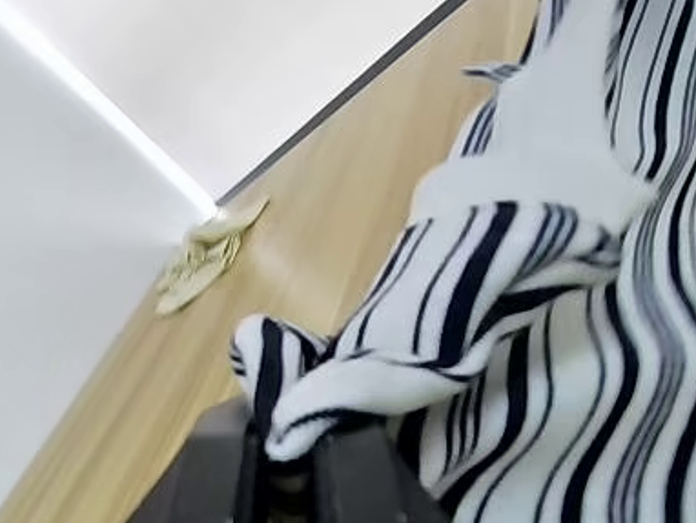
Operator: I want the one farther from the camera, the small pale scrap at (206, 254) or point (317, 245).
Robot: The small pale scrap at (206, 254).
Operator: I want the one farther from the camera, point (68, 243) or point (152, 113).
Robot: Point (152, 113).
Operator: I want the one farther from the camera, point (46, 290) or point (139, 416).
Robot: Point (46, 290).
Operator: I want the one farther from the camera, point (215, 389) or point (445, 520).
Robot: Point (215, 389).
